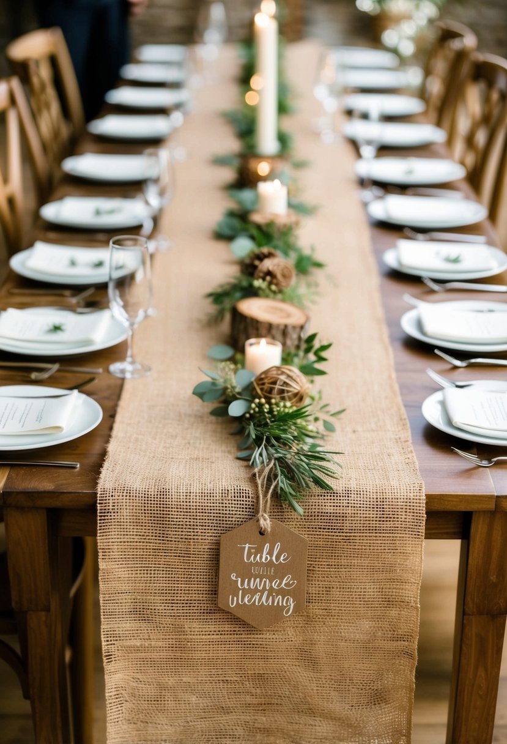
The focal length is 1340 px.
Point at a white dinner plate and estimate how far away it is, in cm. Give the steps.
Location: (429, 211)
Edges: (366, 210), (487, 213)
Size in the image = √((487 − 366)² + (213 − 210)²) = 121 px
Real size ≈ 25.4 cm
Depth = focal length × real size ÷ size in the image = 1340 × 25.4 ÷ 121 = 281.3 cm
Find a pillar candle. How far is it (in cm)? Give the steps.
Location: (266, 84)
Edges: (264, 13), (266, 154)
Size in the image = √((266 − 264)² + (154 − 13)²) = 141 px
Real size ≈ 30.4 cm
Depth = focal length × real size ÷ size in the image = 1340 × 30.4 ÷ 141 = 288.9 cm
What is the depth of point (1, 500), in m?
1.943
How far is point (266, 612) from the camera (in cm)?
196.3
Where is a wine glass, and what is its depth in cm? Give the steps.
Location: (128, 295)
Edges: (128, 235), (130, 378)
Size in the image = √((130 − 128)² + (378 − 235)²) = 143 px
Real size ≈ 23.1 cm
Depth = focal length × real size ÷ size in the image = 1340 × 23.1 ÷ 143 = 216.5 cm
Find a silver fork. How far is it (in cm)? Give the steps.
Location: (444, 236)
Edges: (403, 232), (485, 238)
Size in the image = √((485 − 403)² + (238 − 232)²) = 82 px
Real size ≈ 16.7 cm
Depth = focal length × real size ÷ size in the image = 1340 × 16.7 ÷ 82 = 272.9 cm
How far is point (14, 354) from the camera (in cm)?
226.5
